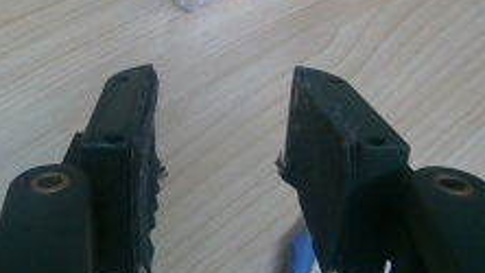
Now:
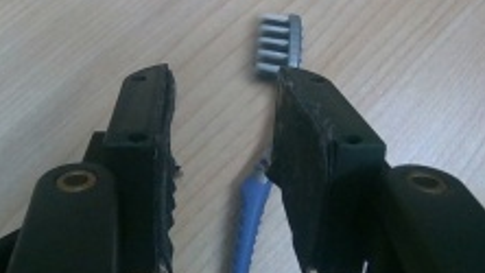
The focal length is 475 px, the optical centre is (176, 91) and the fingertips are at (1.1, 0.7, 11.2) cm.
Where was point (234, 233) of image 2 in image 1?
out of view
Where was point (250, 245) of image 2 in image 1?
out of view
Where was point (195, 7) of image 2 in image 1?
[259, 74]
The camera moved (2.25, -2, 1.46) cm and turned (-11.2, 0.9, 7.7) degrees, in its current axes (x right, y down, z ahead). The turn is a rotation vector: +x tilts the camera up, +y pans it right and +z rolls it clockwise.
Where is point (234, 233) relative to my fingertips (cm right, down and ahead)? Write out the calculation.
In image 1: out of view, so can't triangulate
Estimated depth ≈ 17.8 cm
Right of the camera = (x - centre x) * depth / focal length = (234 - 176) * 17.8 / 475 = 2.2 cm
Down from the camera = (y - centre y) * depth / focal length = (233 - 91) * 17.8 / 475 = 5.3 cm
From the fingertips = (right, down, depth) - fingertips = (2.2, 5.3, 17.8) - (1.1, 0.7, 11.2) = (1.1, 4.6, 6.6) cm
Would the fingertips close on that exact spot? no
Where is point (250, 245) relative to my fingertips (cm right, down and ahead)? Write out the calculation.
In image 1: out of view, so can't triangulate
Estimated depth ≈ 17.0 cm
Right of the camera = (x - centre x) * depth / focal length = (250 - 176) * 17.0 / 475 = 2.6 cm
Down from the camera = (y - centre y) * depth / focal length = (245 - 91) * 17.0 / 475 = 5.5 cm
From the fingertips = (right, down, depth) - fingertips = (2.6, 5.5, 17.0) - (1.1, 0.7, 11.2) = (1.5, 4.8, 5.8) cm
Would the fingertips close on that exact spot? no
